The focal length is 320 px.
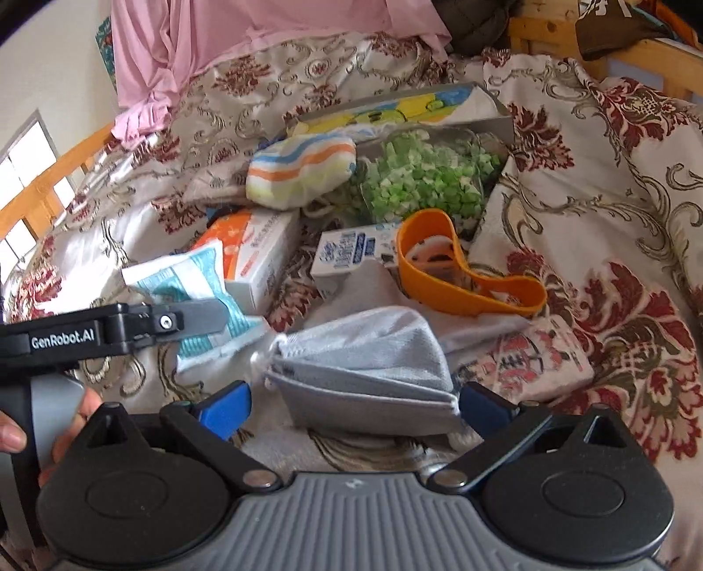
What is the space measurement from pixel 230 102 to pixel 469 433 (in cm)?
75.9

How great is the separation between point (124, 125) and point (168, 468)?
1.003m

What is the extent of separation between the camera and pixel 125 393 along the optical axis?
19.4 cm

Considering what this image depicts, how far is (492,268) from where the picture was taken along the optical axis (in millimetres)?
226

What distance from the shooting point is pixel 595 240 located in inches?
8.37

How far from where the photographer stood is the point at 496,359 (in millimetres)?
170

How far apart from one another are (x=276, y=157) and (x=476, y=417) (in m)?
0.309

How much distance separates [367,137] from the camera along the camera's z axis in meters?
0.336

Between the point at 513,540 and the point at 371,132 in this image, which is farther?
the point at 371,132

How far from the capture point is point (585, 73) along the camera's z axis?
0.926ft

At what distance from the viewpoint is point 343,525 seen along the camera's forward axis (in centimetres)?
4.5

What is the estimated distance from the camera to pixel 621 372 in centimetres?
12.3

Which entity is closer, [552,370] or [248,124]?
[552,370]

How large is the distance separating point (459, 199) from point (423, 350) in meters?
0.171

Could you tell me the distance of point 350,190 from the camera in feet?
0.891

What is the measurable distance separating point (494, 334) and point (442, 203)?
0.133 m

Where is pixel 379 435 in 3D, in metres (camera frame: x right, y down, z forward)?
(0.011, 0.061, 0.145)

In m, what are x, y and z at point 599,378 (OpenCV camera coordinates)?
(0.128, 0.039, 0.134)

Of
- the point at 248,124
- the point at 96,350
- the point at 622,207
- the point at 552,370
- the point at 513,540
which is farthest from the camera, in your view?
the point at 248,124

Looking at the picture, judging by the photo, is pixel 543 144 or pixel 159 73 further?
pixel 159 73

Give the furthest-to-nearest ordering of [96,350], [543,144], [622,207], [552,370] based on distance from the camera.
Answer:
[543,144], [622,207], [552,370], [96,350]

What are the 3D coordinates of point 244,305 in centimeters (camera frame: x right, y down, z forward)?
(-8.6, 0.0, 24.2)

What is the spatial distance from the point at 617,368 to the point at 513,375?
0.060 meters
